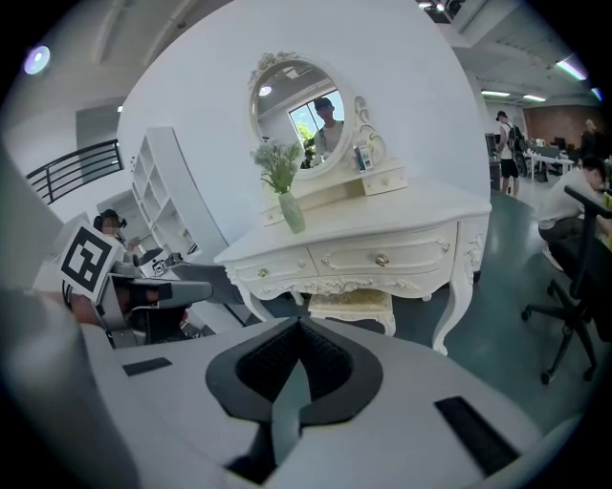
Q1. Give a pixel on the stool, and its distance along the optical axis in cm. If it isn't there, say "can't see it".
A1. (351, 304), 54 cm

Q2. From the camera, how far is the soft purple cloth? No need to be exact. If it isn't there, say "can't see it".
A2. can't see it

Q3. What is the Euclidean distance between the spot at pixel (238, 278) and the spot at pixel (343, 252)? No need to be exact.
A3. 49 cm

